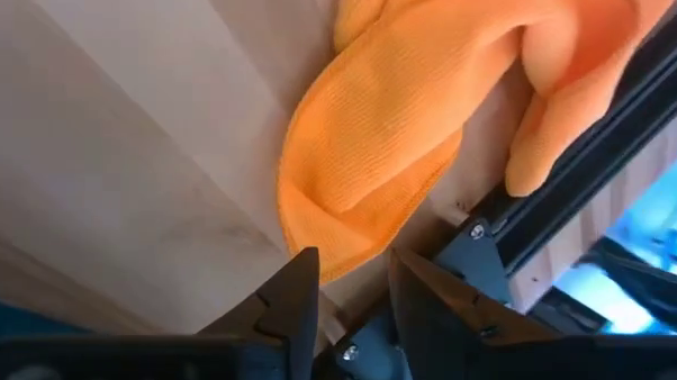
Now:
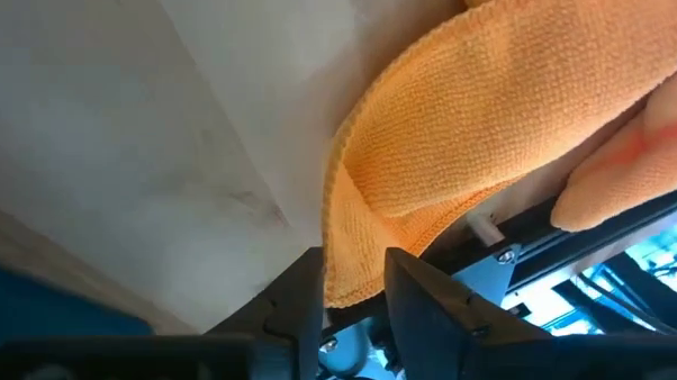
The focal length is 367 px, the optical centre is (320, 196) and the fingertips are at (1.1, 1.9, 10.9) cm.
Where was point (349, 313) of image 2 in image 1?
[358, 317]
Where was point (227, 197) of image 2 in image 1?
[222, 234]
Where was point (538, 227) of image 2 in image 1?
[497, 200]
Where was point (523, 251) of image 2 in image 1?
[496, 226]
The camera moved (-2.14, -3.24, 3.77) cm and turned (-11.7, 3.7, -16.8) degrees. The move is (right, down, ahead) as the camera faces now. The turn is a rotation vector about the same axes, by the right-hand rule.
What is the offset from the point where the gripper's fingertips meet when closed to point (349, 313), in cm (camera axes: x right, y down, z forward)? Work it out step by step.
Same point in image 1: (358, 317)
Lens distortion: small
Corrected for the turn = (358, 317) rotated by (11.7, -3.7, 16.8) degrees = (309, 241)
Disparity in y = 241 - 313 = -72 px
Pixels from centre = 241 - 196 = 45 px
Depth = (focal length × move down - pixels from centre × move ahead) / disparity = (367 × (-3.24) - 45 × 3.77) / (-72) = (-1189.08 - 169.65) / (-72) = -1358.73 / (-72) = 18.9 cm
Right of the camera = (x - centre x) × depth / focal length = (349 - 320) × 18.9 / 367 = 1.5 cm
Down from the camera = (y - centre y) × depth / focal length = (313 - 196) × 18.9 / 367 = 6.0 cm
From the fingertips = (right, down, depth) - fingertips = (1.5, 6.0, 18.9) - (1.1, 1.9, 10.9) = (0.4, 4.1, 8.0) cm
Between the fingers? no
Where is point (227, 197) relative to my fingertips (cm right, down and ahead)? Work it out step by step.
Same point in image 1: (222, 234)
Lens distortion: small
Corrected for the turn = (222, 234) rotated by (11.7, -3.7, 16.8) degrees = (200, 125)
Disparity in y = 125 - 197 = -72 px
Pixels from centre = 125 - 196 = -71 px
Depth = (focal length × move down - pixels from centre × move ahead) / disparity = (367 × (-3.24) - (-71) × 3.77) / (-72) = (-1189.08 - (-267.67)) / (-72) = -921.41 / (-72) = 12.8 cm
Right of the camera = (x - centre x) × depth / focal length = (227 - 320) × 12.8 / 367 = -3.2 cm
Down from the camera = (y - centre y) × depth / focal length = (197 - 196) × 12.8 / 367 = 0.0 cm
From the fingertips = (right, down, depth) - fingertips = (-3.2, 0.0, 12.8) - (1.1, 1.9, 10.9) = (-4.3, -1.9, 1.9) cm
Between the fingers? no
